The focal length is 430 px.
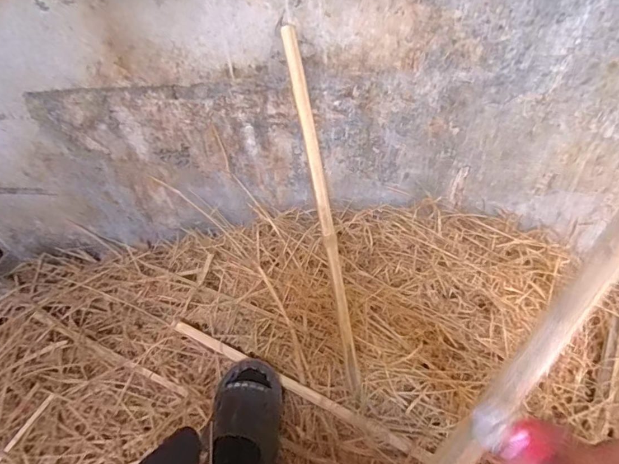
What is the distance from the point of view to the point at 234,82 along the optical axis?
0.736 metres

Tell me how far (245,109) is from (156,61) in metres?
0.165

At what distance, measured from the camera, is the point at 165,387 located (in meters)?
0.898

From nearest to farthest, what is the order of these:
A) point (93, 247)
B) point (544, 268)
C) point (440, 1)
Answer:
point (440, 1) → point (544, 268) → point (93, 247)

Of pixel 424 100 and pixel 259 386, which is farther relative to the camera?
pixel 259 386

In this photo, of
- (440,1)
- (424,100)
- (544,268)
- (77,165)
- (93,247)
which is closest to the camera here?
(440,1)

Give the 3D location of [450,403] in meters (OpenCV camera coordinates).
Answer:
(0.265, 0.317, 0.805)

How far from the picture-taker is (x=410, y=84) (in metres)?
0.701

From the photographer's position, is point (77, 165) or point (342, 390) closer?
point (342, 390)

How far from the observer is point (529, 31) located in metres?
0.606

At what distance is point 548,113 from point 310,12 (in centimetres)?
43.1

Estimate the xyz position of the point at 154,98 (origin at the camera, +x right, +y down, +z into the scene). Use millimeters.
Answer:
(-281, -246, 783)

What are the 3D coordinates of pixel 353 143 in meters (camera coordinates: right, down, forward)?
(0.086, -0.170, 0.810)

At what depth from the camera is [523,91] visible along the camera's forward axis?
0.680 metres

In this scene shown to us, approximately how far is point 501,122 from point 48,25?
2.539 ft

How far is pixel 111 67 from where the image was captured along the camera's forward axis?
2.417 ft

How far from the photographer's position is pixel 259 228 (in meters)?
0.973

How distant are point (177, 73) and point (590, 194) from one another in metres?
0.812

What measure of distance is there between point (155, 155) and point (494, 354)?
2.528 ft

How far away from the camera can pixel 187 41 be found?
2.248 feet

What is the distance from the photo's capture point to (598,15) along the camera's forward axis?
57.5cm

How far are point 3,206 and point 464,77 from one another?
3.557 ft

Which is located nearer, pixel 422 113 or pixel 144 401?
pixel 422 113
